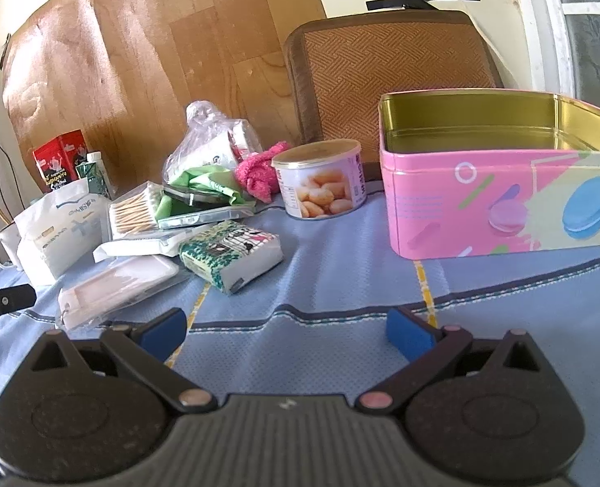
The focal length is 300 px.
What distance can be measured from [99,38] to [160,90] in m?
0.194

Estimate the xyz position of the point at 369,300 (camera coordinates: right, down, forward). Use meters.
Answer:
(0.041, 0.033, 0.172)

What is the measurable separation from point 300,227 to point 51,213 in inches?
13.61

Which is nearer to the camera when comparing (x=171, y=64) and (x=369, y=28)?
(x=369, y=28)

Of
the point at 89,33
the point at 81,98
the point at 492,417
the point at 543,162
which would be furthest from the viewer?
the point at 81,98

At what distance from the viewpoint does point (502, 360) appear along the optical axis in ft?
0.209

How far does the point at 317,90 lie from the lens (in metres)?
0.440

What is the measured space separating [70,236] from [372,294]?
37.0 centimetres

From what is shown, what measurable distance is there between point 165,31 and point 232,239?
46.7cm

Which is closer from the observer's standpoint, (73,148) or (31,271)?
(31,271)

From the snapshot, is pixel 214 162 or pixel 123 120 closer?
pixel 214 162

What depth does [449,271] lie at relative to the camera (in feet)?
0.566

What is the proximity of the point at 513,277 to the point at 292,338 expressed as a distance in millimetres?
138

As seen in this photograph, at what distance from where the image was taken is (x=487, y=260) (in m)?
0.170

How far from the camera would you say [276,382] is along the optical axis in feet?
0.452

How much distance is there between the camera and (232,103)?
495 millimetres

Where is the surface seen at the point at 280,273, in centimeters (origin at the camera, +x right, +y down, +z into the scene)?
(-1.4, 2.1, 21.4)

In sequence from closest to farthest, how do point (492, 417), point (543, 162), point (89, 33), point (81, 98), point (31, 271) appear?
point (492, 417), point (543, 162), point (31, 271), point (89, 33), point (81, 98)

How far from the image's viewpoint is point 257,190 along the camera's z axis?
33.5cm

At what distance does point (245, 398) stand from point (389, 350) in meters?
0.102

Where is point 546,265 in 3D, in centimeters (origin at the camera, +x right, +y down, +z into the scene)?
(16.0, 1.5, 14.8)

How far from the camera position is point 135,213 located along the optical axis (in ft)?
1.048

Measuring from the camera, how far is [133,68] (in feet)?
1.473
